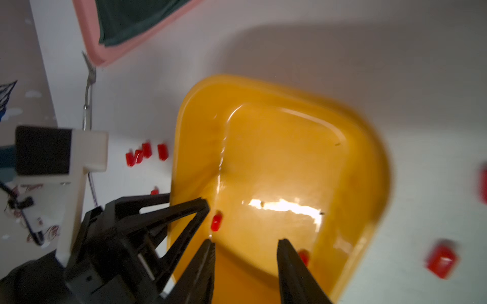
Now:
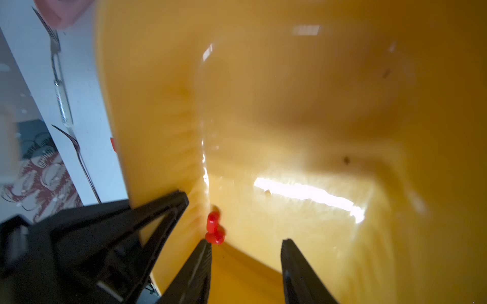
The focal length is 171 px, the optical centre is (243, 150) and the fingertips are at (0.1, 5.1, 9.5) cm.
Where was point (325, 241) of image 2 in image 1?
[297, 241]
